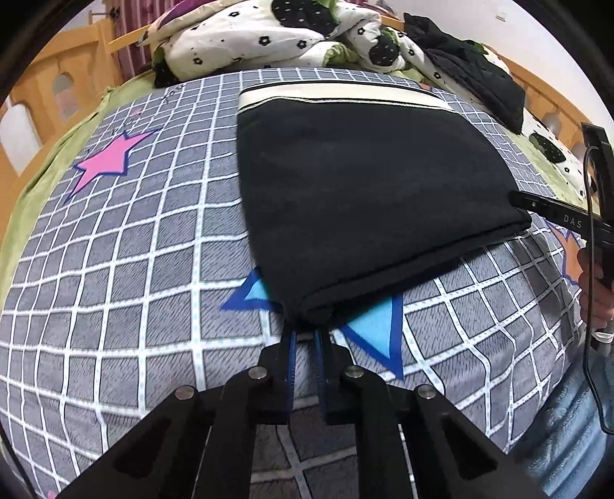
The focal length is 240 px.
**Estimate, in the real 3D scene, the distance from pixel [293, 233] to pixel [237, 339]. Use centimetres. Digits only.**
6.8

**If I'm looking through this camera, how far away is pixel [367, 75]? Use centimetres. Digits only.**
42.7

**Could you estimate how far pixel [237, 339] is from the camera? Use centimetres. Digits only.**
12.4

